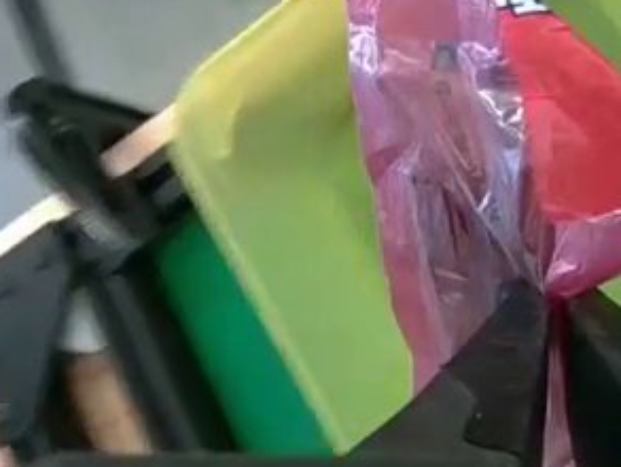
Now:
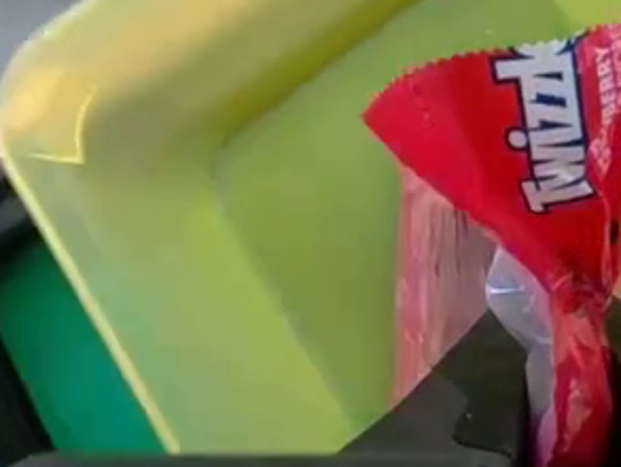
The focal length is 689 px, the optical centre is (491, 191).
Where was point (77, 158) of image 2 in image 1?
[227, 153]
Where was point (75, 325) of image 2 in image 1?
[221, 278]
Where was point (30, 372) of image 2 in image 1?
[189, 313]
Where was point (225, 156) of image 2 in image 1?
[335, 144]
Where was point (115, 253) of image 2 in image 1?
[256, 227]
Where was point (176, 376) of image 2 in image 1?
[302, 321]
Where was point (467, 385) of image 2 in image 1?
on the gripper
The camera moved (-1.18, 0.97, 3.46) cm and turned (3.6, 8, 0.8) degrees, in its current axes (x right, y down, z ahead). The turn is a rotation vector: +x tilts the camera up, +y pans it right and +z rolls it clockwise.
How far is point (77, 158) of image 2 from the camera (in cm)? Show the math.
Same point in image 1: (227, 153)
Lens distortion: small
Without the rotation = (227, 153) rotated by (-3.6, -8, -0.8) degrees = (110, 200)
Shift in y = 200 - 158 = 42 px
Pixels from centre = 200 - 191 = 9 px
Depth = (focal length * move down - pixels from centre * move ahead) / shift = (689 * 0.97 - 9 * 3.46) / 42 = (668.33 - 31.14) / 42 = 637.19 / 42 = 15.2 cm
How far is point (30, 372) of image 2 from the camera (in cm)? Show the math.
Same point in image 1: (189, 313)
Lens distortion: small
Without the rotation = (189, 313) rotated by (-3.6, -8, -0.8) degrees = (63, 375)
Shift in x = 63 - 30 = 33 px
Pixels from centre = 63 - 491 = -428 px
Depth = (focal length * move right - pixels from centre * move ahead) / shift = (689 * (-1.18) - (-428) * 3.46) / 33 = (-813.02 - (-1480.88)) / 33 = 667.86 / 33 = 20.2 cm
